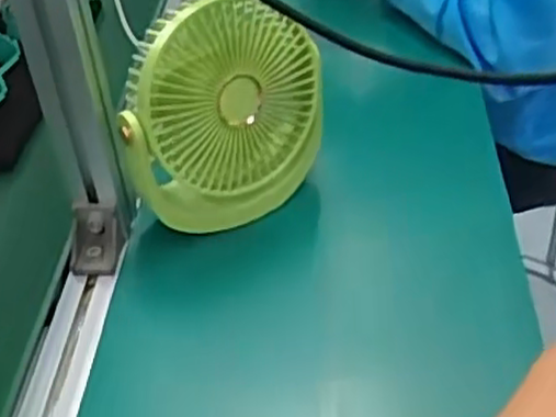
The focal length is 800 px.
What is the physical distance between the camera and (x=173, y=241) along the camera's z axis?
2.081 feet

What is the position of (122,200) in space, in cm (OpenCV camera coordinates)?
(-12.4, -0.6, 62.7)

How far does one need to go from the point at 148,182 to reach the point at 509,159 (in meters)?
0.53

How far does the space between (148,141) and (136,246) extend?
0.10m

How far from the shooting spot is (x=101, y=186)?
0.61 metres

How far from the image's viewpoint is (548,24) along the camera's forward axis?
78.9 cm

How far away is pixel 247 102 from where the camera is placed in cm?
59.5

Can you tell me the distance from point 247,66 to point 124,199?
14.3 cm

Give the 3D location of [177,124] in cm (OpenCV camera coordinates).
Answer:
(-7.5, -6.2, 59.1)

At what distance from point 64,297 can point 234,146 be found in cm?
17.8

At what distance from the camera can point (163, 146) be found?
0.58 m

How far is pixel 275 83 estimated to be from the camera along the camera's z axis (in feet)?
2.03

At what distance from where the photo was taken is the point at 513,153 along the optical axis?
3.194 ft

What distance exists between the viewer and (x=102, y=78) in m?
0.57

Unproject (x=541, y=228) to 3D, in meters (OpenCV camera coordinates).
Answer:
(0.488, 0.039, 1.545)

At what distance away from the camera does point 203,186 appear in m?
0.63
